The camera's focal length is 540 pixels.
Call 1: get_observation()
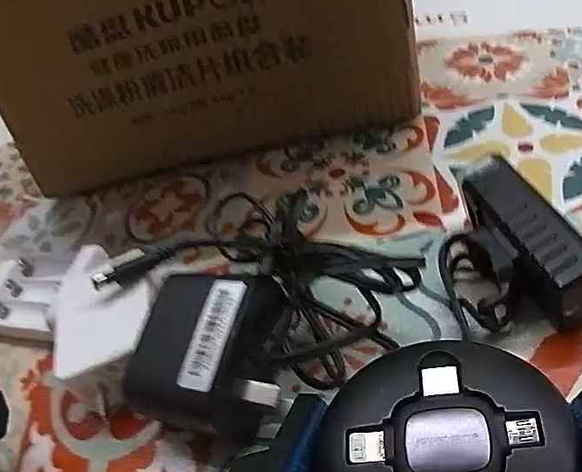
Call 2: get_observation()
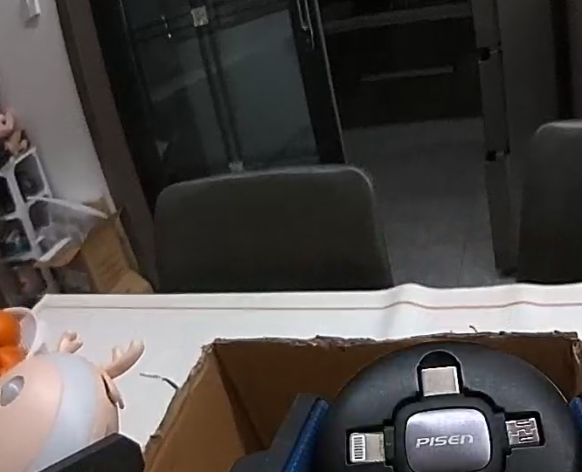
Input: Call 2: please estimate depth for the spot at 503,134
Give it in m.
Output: 1.498 m
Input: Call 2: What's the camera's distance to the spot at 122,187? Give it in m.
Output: 1.832 m
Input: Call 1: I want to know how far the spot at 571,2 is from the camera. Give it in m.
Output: 0.354 m
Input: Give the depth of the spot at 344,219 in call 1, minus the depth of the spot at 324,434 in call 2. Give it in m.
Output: 0.128 m
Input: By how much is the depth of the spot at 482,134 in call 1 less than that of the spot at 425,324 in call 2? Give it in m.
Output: 0.282 m
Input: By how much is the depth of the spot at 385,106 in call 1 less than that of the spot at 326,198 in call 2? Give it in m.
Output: 0.423 m
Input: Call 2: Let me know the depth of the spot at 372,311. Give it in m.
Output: 0.580 m
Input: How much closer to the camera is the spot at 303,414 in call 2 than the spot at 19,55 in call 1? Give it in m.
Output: 0.135 m
